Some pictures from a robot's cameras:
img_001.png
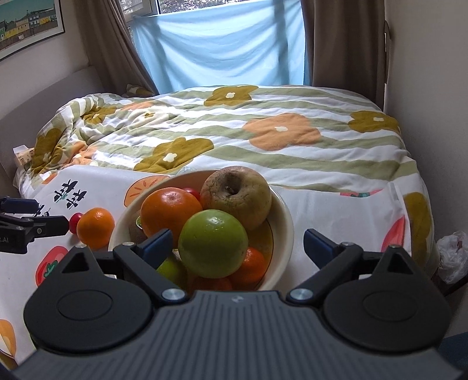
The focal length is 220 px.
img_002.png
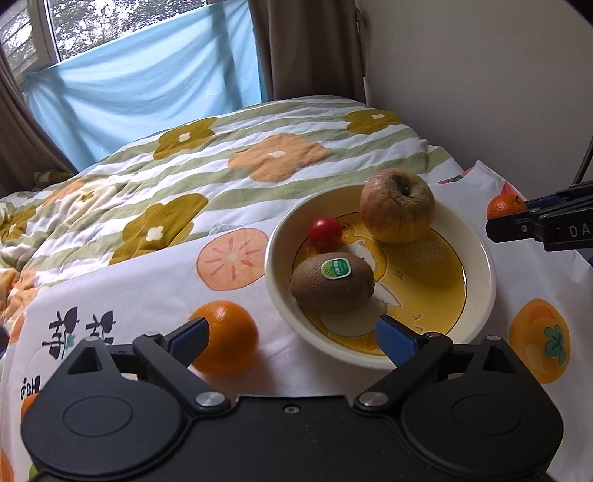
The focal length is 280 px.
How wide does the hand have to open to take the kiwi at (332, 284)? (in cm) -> 6.4
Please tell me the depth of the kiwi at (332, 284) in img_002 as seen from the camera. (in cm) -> 19.4
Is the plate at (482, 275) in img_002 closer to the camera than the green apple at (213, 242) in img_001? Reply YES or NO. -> NO.
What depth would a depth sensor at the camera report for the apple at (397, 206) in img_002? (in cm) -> 21.4
